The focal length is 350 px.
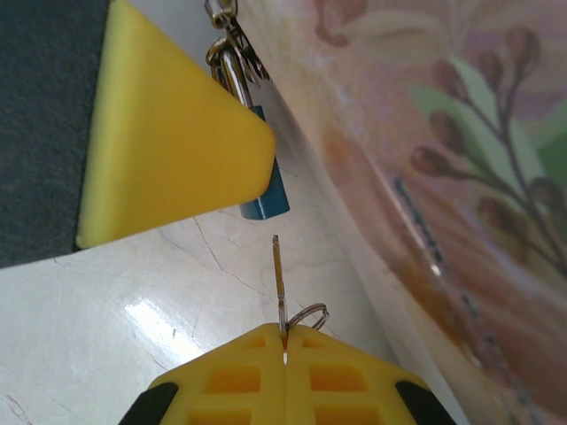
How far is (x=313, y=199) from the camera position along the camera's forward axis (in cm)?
14.6

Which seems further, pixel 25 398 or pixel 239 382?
pixel 25 398

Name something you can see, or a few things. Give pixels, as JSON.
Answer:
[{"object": "small wire ring", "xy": [307, 312]}, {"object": "key", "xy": [279, 283]}]

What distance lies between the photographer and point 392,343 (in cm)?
12.5

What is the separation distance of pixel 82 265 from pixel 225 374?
0.128 meters

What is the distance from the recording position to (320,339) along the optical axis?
0.081 metres

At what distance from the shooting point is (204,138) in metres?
0.061

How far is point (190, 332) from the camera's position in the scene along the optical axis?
148mm

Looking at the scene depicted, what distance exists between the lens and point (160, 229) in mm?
160

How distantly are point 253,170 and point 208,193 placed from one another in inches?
0.46

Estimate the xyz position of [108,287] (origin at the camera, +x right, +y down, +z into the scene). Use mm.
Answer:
(-80, 34, 161)

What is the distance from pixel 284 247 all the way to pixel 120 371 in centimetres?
9.2

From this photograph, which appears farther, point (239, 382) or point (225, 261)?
point (225, 261)

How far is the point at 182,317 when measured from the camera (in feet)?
0.493

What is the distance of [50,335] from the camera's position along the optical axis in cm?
16.4

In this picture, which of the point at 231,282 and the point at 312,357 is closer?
the point at 312,357

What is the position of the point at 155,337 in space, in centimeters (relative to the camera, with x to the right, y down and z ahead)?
(-5.4, 5.4, 15.2)
